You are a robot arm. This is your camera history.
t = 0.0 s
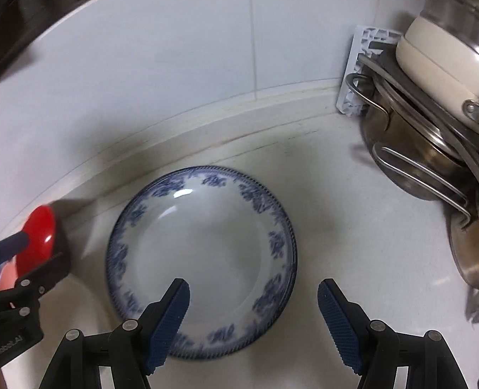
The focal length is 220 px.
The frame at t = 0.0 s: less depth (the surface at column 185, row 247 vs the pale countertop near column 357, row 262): the pale countertop near column 357, row 262
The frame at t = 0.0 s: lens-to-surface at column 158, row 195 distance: 239 millimetres
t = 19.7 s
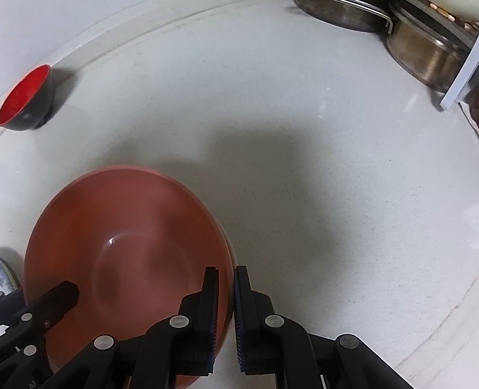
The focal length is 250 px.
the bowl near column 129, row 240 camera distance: 153 millimetres
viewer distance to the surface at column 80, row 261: 141 millimetres
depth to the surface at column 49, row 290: 106 millimetres
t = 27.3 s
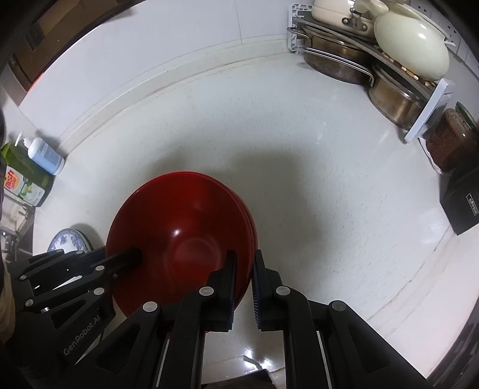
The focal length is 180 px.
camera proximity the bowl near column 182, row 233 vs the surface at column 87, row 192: the bowl near column 182, row 233
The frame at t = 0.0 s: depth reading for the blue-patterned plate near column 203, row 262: 196 millimetres
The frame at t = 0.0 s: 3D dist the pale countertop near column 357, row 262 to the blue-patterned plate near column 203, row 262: 146 millimetres
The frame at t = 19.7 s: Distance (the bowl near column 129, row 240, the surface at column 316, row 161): 173 millimetres
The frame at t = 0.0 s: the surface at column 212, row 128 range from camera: 290 millimetres
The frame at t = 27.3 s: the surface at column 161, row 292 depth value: 137 millimetres
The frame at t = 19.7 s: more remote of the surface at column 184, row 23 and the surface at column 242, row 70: the surface at column 184, row 23
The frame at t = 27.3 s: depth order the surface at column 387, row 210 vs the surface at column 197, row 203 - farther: the surface at column 387, row 210
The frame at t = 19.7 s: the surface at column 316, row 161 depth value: 221 millimetres
